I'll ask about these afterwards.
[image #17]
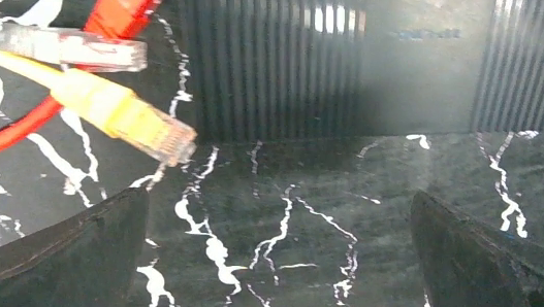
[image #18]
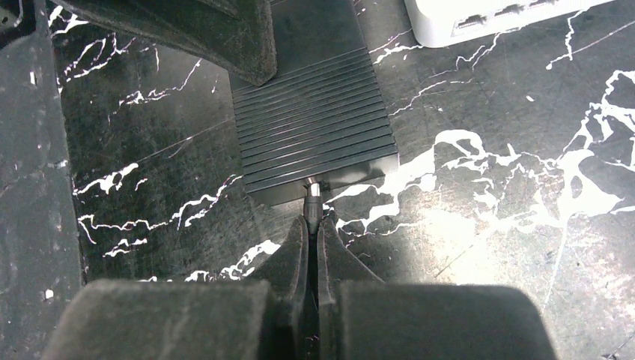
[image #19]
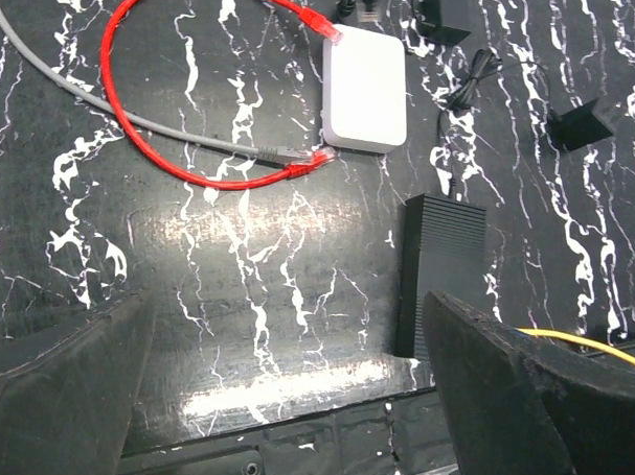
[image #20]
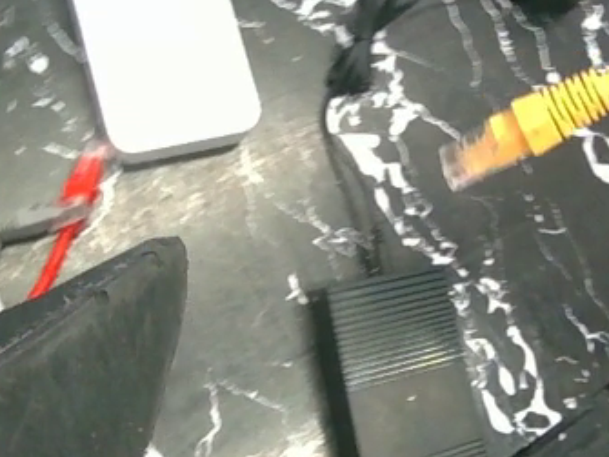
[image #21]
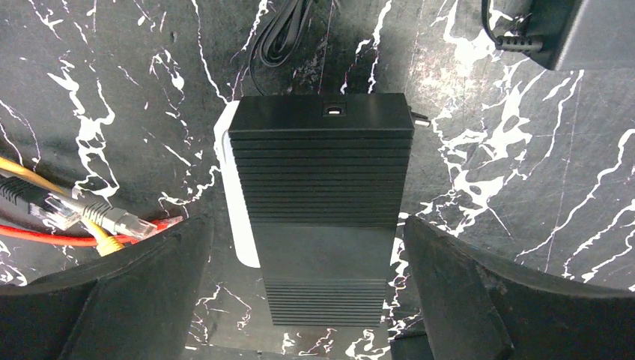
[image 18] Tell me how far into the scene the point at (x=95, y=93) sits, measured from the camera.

8.1 inches.

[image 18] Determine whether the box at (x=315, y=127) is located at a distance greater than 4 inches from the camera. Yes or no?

Yes

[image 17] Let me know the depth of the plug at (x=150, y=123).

It's about 4.8 inches away.

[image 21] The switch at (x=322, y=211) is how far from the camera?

Its depth is about 5.4 inches.

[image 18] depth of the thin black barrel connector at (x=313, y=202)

About 5.4 inches from the camera.

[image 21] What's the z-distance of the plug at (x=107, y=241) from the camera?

It's 7.6 inches away.

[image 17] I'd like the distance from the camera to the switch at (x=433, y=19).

6.0 inches from the camera.

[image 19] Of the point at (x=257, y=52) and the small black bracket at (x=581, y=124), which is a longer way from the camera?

The small black bracket at (x=581, y=124) lies farther out.

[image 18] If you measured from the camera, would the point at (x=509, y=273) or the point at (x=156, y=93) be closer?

The point at (x=509, y=273) sits closer.

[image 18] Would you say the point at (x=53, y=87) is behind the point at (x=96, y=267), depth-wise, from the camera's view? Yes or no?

Yes

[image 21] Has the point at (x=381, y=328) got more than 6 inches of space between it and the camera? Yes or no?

Yes

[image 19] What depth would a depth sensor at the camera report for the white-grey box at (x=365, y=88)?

The camera is 15.5 inches from the white-grey box at (x=365, y=88).

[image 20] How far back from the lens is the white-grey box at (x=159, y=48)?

The camera is 15.1 inches from the white-grey box at (x=159, y=48).

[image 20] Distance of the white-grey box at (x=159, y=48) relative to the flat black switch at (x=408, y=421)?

The distance is about 8.4 inches.

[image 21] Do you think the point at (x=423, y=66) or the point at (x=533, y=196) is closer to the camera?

The point at (x=423, y=66) is the nearer one.

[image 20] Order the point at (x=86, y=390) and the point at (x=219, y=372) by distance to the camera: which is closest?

The point at (x=86, y=390), by the look of it.

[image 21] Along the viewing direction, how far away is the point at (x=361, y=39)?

The point at (x=361, y=39) sits about 5.4 inches away.

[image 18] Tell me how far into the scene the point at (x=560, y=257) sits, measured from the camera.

Around 5.1 inches.

